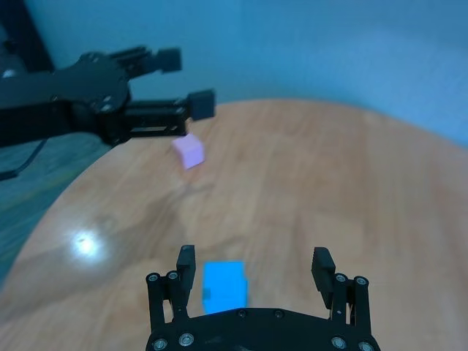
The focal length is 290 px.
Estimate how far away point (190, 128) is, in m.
0.453
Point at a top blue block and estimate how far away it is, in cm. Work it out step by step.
Pixel: (224, 287)
Edges: (202, 287), (246, 287)
Span in pixels = 246 - 202 = 44 px
Real span ~ 3.4 cm
Distance = focal length * real span / span in pixels = 290 * 3.4 / 44 = 22.4 cm
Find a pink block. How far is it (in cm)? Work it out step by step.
Pixel: (189, 151)
Edges: (180, 155), (202, 144)
Span in pixels = sqrt((202 - 180)**2 + (155 - 144)**2) = 25 px
Real span ~ 3.1 cm
Distance = focal length * real span / span in pixels = 290 * 3.1 / 25 = 36.0 cm
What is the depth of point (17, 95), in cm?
17.1
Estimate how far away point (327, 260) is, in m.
0.158
